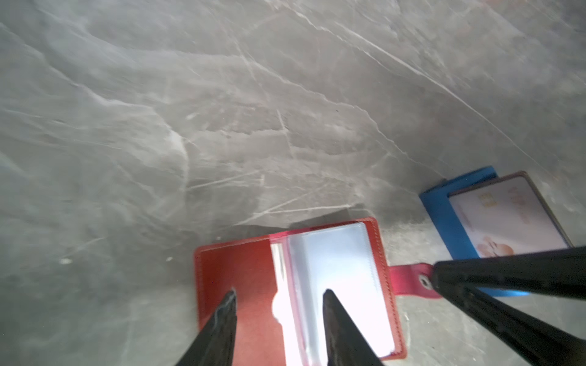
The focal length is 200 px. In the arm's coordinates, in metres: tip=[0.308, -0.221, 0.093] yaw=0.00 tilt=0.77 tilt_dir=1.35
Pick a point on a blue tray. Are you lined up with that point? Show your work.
Blue tray: at (444, 215)
Spot straight below the gripper: (267, 276)
Offset right in the picture: about 0.175 m
Offset up in the picture: about 0.049 m
Picture right, in the arm's axes = (cos(yaw), sin(yaw)) = (cos(0.00), sin(0.00)) = (1.000, 0.000)
Picture up, in the arm's axes = (-sin(yaw), cos(yaw)) = (0.000, 1.000)
Move = offset right * picture right + offset up * picture up = 0.175 * (1.000, 0.000) + 0.049 * (0.000, 1.000) = (0.175, 0.049) m
New position = tip + move = (0.308, -0.221) + (0.175, 0.049) = (0.483, -0.172) m
Distance to move = sqrt(0.175^2 + 0.049^2) = 0.182 m
Lined up (within 0.02 m)? 0.182 >= 0.02, so no
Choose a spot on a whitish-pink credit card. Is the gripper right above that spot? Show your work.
Whitish-pink credit card: at (504, 218)
Spot straight below the gripper: (267, 276)
Offset right in the picture: about 0.201 m
Offset up in the picture: about 0.042 m
Picture right, in the arm's axes = (cos(yaw), sin(yaw)) = (cos(0.00), sin(0.00)) = (1.000, 0.000)
Picture up, in the arm's axes = (-sin(yaw), cos(yaw)) = (0.000, 1.000)
Move = offset right * picture right + offset up * picture up = 0.201 * (1.000, 0.000) + 0.042 * (0.000, 1.000) = (0.201, 0.042) m
New position = tip + move = (0.308, -0.221) + (0.201, 0.042) = (0.509, -0.179) m
Distance to move = sqrt(0.201^2 + 0.042^2) = 0.205 m
Lined up (within 0.02 m)? 0.205 >= 0.02, so no
